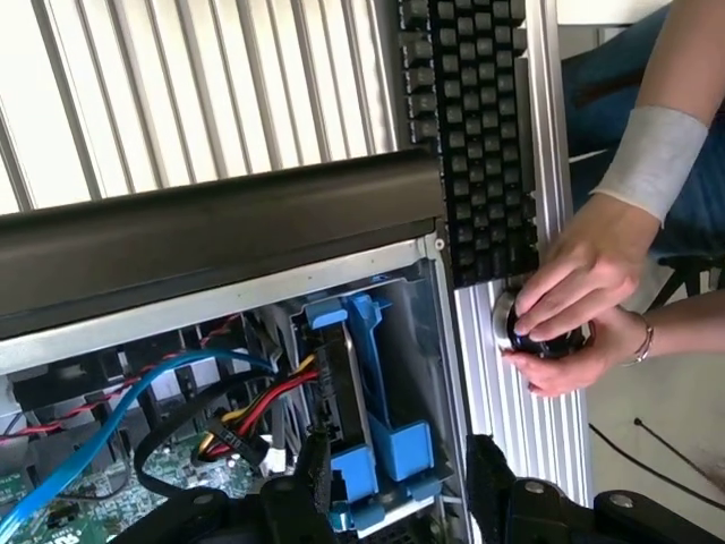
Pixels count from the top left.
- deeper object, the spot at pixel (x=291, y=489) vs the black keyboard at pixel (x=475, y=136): The black keyboard at pixel (x=475, y=136).
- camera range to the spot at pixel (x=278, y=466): 0.281 meters.
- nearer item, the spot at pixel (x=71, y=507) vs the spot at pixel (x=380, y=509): The spot at pixel (x=380, y=509).
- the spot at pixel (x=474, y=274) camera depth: 0.380 meters.
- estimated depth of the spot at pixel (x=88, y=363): 0.207 meters.
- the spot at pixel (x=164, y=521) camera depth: 0.084 meters.
